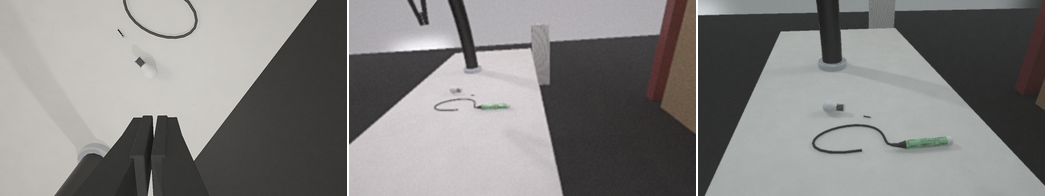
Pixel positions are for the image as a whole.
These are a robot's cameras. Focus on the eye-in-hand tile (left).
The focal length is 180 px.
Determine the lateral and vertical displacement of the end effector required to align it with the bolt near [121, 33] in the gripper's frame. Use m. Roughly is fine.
left 0.08 m, up 0.05 m
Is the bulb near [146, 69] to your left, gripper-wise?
yes
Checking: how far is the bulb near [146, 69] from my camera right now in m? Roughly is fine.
0.33 m
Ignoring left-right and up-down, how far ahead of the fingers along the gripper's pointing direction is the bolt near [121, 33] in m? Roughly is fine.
0.26 m
